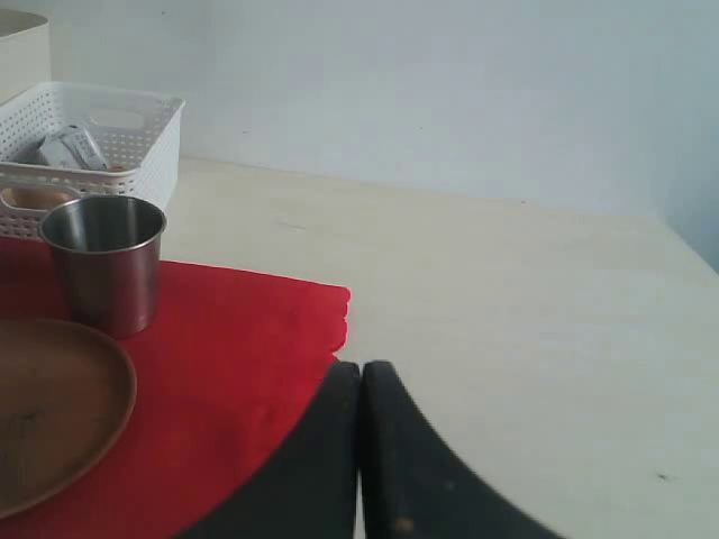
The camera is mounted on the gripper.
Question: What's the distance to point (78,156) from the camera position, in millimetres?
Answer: roughly 500 mm

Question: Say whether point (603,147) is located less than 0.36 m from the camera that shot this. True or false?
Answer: false

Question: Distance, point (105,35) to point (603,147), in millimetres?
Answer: roughly 586 mm

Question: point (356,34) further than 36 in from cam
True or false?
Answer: false

